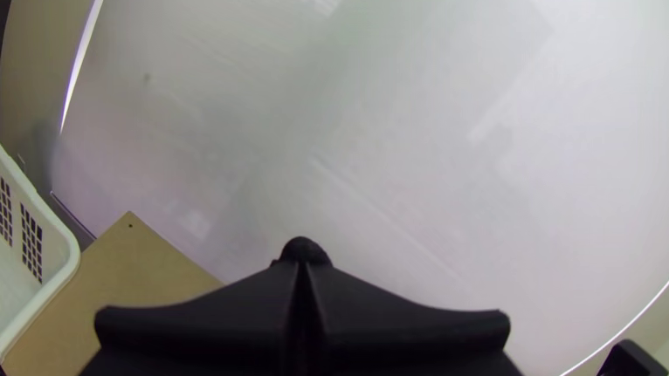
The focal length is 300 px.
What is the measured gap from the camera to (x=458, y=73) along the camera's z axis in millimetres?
423

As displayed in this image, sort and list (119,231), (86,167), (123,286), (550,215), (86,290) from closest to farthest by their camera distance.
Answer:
(86,290) → (123,286) → (119,231) → (550,215) → (86,167)

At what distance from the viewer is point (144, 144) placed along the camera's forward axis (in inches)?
21.17

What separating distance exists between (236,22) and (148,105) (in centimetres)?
24.9

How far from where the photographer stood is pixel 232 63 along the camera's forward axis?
1.488ft

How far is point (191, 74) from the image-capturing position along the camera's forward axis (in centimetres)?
46.7

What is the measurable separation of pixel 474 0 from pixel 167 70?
1.793 ft

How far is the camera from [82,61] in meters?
0.47

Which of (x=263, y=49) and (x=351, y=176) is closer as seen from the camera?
(x=263, y=49)

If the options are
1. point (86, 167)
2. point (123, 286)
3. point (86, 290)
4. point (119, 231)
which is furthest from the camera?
point (86, 167)

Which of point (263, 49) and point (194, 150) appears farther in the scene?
point (194, 150)

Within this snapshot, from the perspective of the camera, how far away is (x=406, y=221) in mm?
545

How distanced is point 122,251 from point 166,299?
0.11 meters

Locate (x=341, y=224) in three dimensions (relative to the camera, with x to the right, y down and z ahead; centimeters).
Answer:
(1.3, 6.9, 56.3)

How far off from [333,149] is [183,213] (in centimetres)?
36.1

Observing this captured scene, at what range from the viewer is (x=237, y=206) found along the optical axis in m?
0.57

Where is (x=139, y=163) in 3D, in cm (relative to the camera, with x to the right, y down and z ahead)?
(-42.5, -5.4, 55.9)

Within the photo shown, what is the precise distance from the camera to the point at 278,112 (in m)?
0.48

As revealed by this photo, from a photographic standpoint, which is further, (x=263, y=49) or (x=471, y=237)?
(x=471, y=237)

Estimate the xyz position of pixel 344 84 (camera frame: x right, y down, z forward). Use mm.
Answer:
(18, -162, 453)

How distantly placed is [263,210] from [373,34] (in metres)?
0.38

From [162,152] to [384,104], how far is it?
0.44m

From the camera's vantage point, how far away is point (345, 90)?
45.8cm
